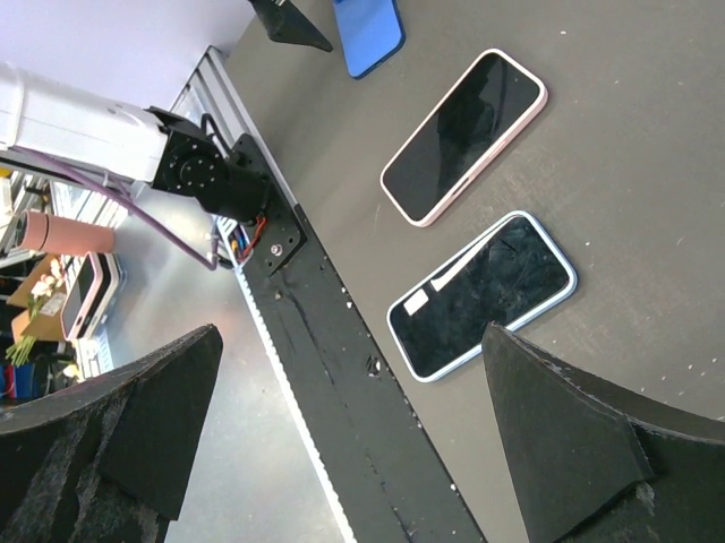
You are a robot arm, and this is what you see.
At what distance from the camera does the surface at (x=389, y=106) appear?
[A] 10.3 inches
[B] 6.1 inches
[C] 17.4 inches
C
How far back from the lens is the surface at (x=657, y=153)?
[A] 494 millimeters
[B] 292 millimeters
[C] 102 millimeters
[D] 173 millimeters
B
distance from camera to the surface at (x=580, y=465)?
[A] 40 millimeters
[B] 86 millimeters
B
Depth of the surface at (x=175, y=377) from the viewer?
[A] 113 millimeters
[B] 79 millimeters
A
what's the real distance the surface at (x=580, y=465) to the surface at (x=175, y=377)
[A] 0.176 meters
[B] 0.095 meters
B
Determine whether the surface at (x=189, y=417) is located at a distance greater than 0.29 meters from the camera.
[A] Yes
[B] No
B
